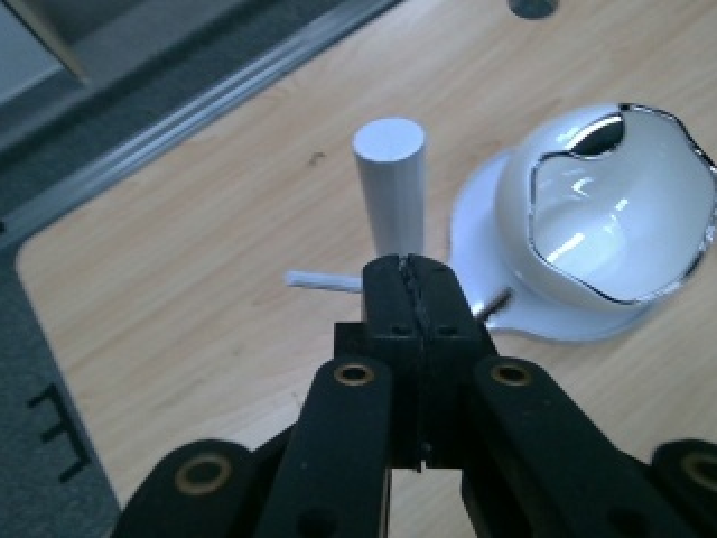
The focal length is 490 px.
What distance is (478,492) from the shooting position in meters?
0.074

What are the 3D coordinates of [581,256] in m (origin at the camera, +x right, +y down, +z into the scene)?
(0.170, -0.009, 0.370)

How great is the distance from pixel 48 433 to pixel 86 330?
784 millimetres

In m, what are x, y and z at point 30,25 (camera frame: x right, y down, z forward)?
(-0.747, -0.553, 1.091)

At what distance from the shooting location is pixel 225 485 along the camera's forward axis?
5.5cm

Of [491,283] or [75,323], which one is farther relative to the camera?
[75,323]

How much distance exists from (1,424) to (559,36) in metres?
1.231

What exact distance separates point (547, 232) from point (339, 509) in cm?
36.1

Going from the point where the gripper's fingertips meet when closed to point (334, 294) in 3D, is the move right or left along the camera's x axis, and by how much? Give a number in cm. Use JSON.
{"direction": "left", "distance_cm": 2.8}

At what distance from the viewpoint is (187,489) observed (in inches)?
2.14

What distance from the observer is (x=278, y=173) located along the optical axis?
1.432 feet

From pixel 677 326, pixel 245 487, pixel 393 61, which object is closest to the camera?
pixel 245 487

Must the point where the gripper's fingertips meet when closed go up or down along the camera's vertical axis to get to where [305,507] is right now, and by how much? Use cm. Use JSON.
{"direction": "down", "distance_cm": 1.7}

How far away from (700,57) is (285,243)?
405mm

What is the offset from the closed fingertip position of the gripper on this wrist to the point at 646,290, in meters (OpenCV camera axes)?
(0.174, 0.006, 0.195)

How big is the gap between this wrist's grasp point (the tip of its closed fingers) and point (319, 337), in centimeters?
27.4

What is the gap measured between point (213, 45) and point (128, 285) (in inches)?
41.80

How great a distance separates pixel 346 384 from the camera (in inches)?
2.80

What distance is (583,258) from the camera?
370mm

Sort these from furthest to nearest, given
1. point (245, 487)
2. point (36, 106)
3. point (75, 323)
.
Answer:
point (36, 106) > point (75, 323) > point (245, 487)

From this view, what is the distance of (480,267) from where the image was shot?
373mm

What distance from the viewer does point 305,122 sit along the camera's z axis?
45.3 centimetres

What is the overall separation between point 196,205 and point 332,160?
12.9 cm

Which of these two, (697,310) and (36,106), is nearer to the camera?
(697,310)

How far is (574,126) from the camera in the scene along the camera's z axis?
0.289 metres

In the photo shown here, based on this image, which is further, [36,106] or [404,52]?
[36,106]

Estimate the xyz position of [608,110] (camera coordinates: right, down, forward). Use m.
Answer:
(0.149, -0.094, 0.290)
